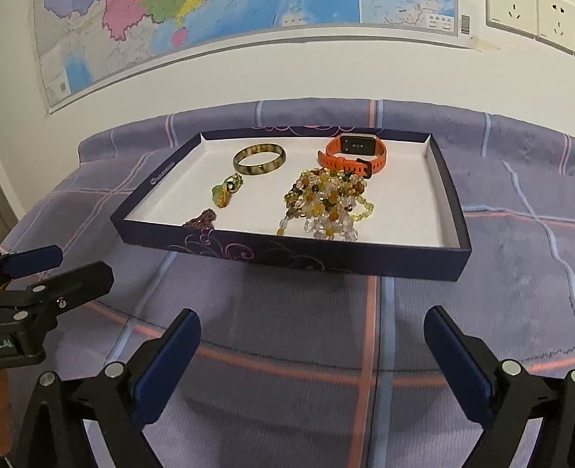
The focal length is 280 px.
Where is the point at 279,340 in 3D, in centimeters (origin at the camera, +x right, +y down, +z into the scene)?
(-0.5, 6.3, 15.6)

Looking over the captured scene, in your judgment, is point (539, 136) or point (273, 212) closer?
point (273, 212)

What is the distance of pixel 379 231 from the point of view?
0.21 m

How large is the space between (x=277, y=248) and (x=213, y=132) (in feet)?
0.78

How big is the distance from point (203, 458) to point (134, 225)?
0.623 ft

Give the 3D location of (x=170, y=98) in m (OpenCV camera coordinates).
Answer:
(-0.213, -0.237, 0.422)

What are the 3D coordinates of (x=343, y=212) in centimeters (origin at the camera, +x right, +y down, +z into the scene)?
(4.3, -1.6, 20.8)

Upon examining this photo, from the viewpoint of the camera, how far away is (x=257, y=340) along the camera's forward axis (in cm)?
15.7

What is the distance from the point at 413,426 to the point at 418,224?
0.16 meters

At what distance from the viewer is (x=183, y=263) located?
8.49 inches

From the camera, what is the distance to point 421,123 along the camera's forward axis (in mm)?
326

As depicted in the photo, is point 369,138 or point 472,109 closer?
point 369,138

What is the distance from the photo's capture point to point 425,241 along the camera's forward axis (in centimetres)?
19.5

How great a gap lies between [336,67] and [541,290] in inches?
14.09

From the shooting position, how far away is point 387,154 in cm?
29.5

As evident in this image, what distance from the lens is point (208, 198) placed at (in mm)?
278

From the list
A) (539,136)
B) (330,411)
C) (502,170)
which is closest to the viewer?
(330,411)

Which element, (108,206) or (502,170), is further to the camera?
(108,206)

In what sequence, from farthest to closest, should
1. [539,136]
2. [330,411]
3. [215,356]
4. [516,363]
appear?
[539,136]
[215,356]
[330,411]
[516,363]

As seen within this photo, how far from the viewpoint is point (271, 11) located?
294 mm

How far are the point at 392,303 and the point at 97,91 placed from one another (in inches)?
25.72

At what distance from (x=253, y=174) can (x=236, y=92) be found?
18.9 centimetres

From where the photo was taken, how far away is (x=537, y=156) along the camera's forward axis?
284 mm
